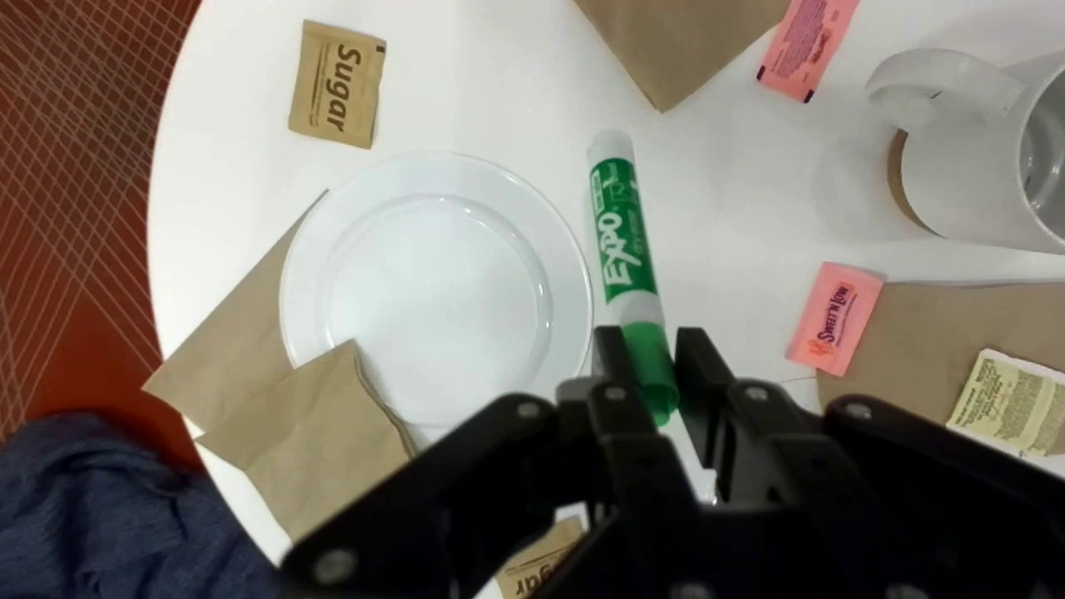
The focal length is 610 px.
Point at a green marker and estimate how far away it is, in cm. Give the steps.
Pixel: (630, 289)
Opposite edges: (603, 283), (653, 274)
Apparent span = √((653 − 603)² + (283 − 274)²) = 51 px
True span ≈ 1.6 cm
Distance from the camera = focal length × true span / apparent span = 610 × 1.6 / 51 = 19.1 cm
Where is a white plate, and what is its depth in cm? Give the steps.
Pixel: (434, 273)
Opposite edges: (387, 402), (504, 170)
Apparent span = √((504 − 387)² + (402 − 170)²) = 260 px
True span ≈ 15.5 cm
Distance from the camera = focal length × true span / apparent span = 610 × 15.5 / 260 = 36.4 cm
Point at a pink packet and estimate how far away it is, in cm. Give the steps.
Pixel: (844, 294)
Opposite edges: (815, 367), (854, 268)
Apparent span = √((854 − 815)² + (367 − 268)²) = 106 px
True span ≈ 6.2 cm
Distance from the camera = focal length × true span / apparent span = 610 × 6.2 / 106 = 35.7 cm
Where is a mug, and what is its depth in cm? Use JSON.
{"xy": [978, 111], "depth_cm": 25.4}
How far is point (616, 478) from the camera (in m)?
0.093
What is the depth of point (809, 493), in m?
0.090
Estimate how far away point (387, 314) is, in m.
0.361
